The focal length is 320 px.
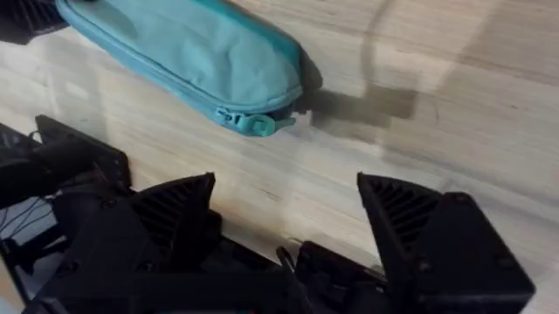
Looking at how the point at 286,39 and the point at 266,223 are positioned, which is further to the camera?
the point at 266,223

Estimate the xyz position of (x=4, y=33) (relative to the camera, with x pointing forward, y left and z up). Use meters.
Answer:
(0.271, 0.236, 0.101)

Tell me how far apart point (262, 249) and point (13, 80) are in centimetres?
50.0

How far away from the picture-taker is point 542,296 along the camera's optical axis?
0.295 meters

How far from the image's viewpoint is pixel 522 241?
280mm

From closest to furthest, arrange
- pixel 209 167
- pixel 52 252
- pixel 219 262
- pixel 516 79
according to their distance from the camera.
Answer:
pixel 516 79
pixel 209 167
pixel 219 262
pixel 52 252

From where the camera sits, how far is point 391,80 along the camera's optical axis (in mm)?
267

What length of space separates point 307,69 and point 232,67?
0.074 metres

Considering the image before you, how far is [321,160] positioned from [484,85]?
158mm

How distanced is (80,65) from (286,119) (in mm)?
340

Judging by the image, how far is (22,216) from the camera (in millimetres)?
2133

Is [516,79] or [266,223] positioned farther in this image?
[266,223]

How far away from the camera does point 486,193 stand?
274 millimetres

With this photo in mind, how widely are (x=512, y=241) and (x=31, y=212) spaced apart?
2.718 meters

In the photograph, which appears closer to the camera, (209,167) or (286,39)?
(286,39)

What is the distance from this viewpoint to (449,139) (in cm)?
26.8

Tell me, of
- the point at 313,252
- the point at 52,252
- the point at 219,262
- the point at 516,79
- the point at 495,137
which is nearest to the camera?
the point at 516,79

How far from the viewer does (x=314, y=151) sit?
333mm

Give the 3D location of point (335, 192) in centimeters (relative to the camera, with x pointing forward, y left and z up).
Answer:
(34.6, -5.7, -4.3)

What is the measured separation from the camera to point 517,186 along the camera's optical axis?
0.260 metres

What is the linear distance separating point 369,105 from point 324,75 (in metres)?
0.049

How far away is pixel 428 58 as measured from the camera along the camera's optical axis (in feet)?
0.811

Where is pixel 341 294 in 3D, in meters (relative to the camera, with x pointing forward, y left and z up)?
(0.393, -0.071, -0.175)
